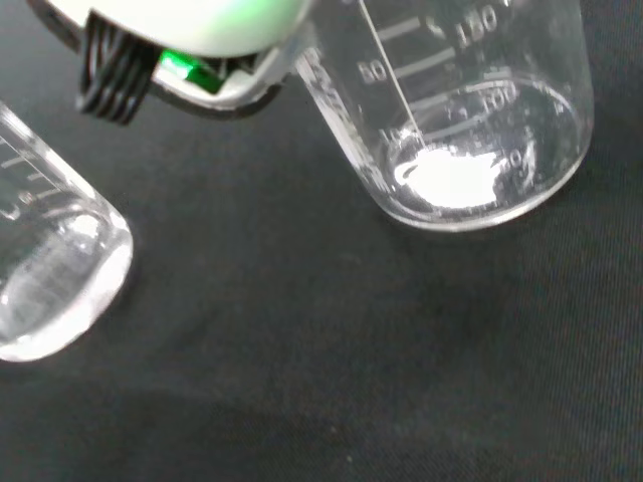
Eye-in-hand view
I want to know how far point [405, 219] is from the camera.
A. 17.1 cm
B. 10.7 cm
A.

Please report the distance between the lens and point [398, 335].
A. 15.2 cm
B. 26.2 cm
A.

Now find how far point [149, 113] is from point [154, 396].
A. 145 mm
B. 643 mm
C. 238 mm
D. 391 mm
A.

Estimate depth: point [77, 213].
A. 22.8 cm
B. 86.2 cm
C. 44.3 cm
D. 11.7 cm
A.

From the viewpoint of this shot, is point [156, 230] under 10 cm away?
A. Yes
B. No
B.

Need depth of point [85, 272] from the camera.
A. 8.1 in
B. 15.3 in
A.

